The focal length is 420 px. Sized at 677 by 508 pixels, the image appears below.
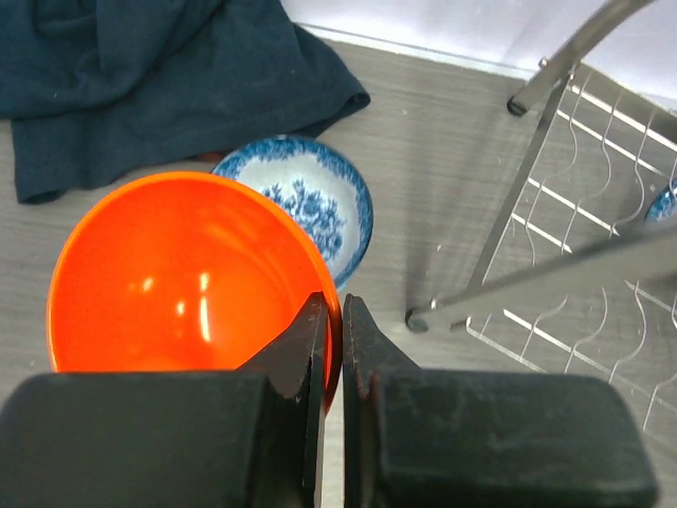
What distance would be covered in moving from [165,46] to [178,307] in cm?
27.9

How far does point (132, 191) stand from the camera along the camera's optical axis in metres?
0.141

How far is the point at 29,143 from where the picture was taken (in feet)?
1.141

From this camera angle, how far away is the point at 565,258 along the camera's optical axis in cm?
18.1

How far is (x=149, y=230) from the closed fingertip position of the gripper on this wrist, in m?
0.074

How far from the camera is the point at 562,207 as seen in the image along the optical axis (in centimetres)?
42.4

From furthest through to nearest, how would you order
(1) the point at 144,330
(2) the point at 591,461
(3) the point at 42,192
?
(3) the point at 42,192
(1) the point at 144,330
(2) the point at 591,461

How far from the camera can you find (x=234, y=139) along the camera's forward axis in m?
0.363

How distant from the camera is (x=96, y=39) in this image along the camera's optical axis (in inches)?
13.97

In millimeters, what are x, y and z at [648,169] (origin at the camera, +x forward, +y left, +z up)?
(453, -343, 95)

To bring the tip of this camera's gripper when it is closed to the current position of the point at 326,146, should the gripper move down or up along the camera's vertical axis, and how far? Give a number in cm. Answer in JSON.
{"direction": "up", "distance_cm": 9.0}

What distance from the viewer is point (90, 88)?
0.343 meters

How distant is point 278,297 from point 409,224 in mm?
251

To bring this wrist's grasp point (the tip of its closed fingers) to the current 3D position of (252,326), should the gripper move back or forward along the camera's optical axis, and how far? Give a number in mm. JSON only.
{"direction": "forward", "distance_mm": 20}

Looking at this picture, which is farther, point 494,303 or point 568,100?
point 568,100

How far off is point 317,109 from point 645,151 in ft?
1.221

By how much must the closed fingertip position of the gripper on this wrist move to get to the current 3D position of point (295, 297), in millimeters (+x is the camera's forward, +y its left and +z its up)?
(10, 14, 1)

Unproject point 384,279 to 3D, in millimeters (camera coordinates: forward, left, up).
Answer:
(377, -41, -22)

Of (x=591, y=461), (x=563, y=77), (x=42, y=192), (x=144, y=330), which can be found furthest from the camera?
(x=563, y=77)

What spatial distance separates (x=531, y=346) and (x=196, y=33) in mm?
418

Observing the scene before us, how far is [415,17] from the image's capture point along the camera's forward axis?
43.0 centimetres

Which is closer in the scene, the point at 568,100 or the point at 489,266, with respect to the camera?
the point at 489,266

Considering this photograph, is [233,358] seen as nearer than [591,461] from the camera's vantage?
No

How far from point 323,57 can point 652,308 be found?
40.5 centimetres

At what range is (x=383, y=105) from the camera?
1.391 ft

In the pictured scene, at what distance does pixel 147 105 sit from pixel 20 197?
0.419 feet

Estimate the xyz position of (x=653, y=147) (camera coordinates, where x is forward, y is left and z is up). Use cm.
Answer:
(46.3, -35.5, 12.2)
